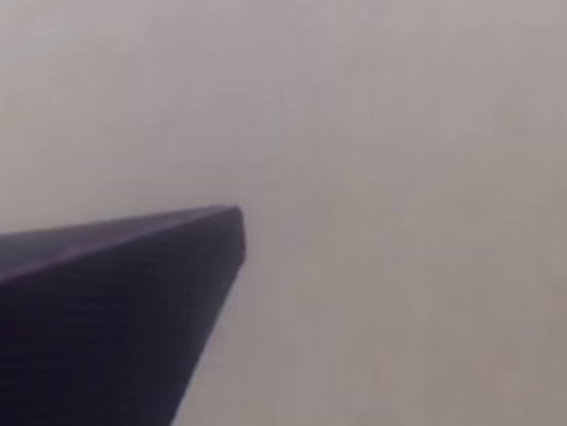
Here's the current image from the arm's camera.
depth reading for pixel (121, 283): 8.0 cm.
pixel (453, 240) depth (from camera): 26.0 cm.
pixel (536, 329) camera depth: 26.5 cm.
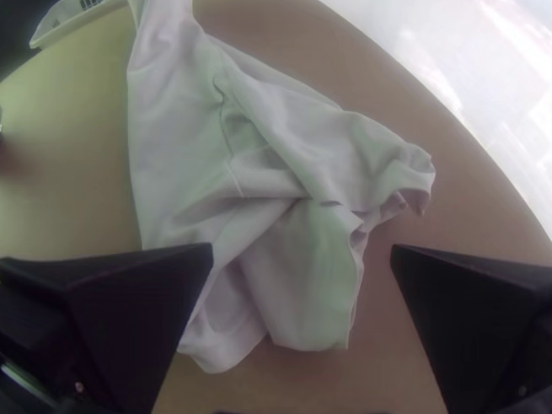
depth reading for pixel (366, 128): 23.8 cm.
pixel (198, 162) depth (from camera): 26.8 cm.
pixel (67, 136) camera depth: 32.0 cm.
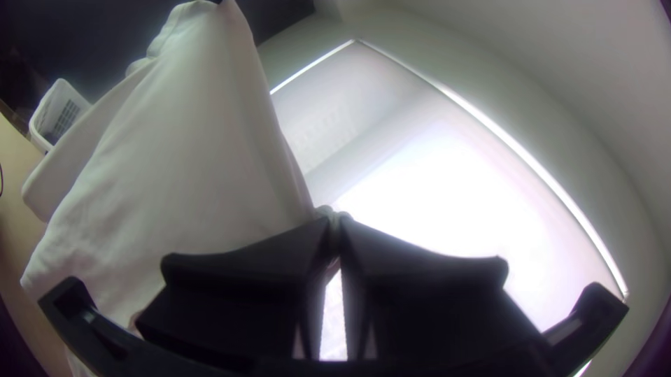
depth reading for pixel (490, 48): 83.4 cm.
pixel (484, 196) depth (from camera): 68.6 cm.
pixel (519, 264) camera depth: 57.3 cm.
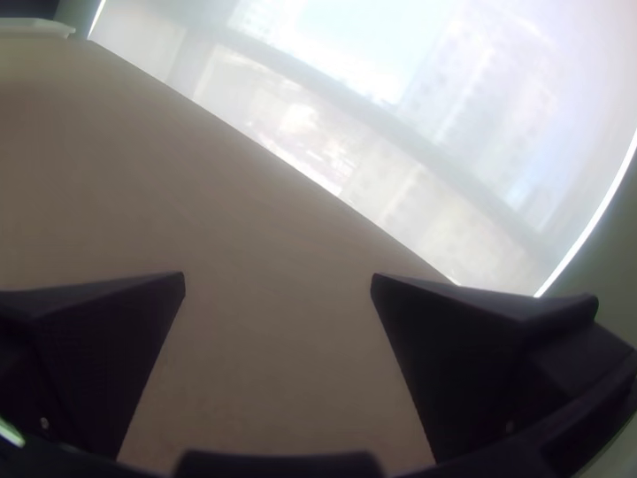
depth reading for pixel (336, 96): 70.1 cm.
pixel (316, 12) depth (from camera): 62.7 cm.
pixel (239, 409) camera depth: 16.5 cm.
